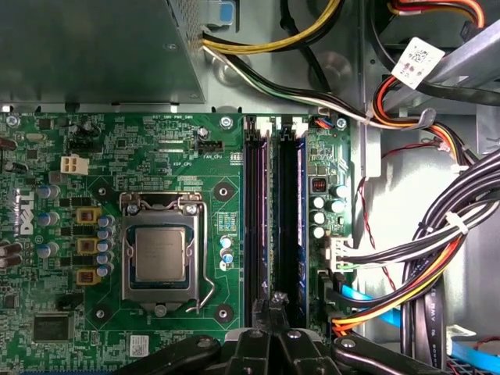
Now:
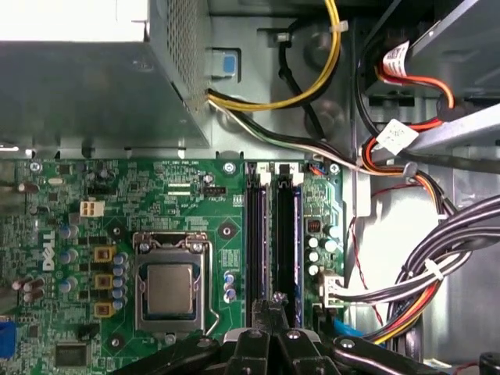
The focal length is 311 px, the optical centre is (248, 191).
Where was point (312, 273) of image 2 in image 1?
[317, 235]
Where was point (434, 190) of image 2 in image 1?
[454, 140]
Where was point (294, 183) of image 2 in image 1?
[298, 135]
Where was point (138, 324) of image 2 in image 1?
[125, 293]
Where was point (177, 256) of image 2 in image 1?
[169, 218]
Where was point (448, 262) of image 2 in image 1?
[472, 213]
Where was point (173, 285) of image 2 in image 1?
[163, 250]
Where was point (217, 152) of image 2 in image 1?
[213, 108]
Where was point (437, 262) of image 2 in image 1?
[460, 215]
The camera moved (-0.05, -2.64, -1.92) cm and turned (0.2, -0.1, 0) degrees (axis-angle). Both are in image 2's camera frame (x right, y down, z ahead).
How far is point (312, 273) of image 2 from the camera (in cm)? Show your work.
In image 1: (317, 235)
Lens distortion: small
Corrected for the turn = (317, 235) rotated by (-0.2, 0.1, 0) degrees = (318, 236)
Shift in y = 236 - 273 = -37 px
Pixels from centre = 236 - 191 = 45 px
Depth = (focal length * move down - pixels from centre * move ahead) / shift = (311 * (-2.64) - 45 * (-1.92)) / (-37) = (-821.04 - (-86.4)) / (-37) = -734.64 / (-37) = 19.9 cm
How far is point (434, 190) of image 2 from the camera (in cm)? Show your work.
In image 1: (454, 140)
Lens distortion: small
Corrected for the turn = (454, 140) rotated by (-0.2, 0.1, 0) degrees = (455, 141)
Shift in y = 141 - 190 = -49 px
Pixels from centre = 141 - 191 = -50 px
Depth = (focal length * move down - pixels from centre * move ahead) / shift = (311 * (-2.64) - (-50) * (-1.92)) / (-49) = (-821.04 - 96) / (-49) = -917.04 / (-49) = 18.7 cm
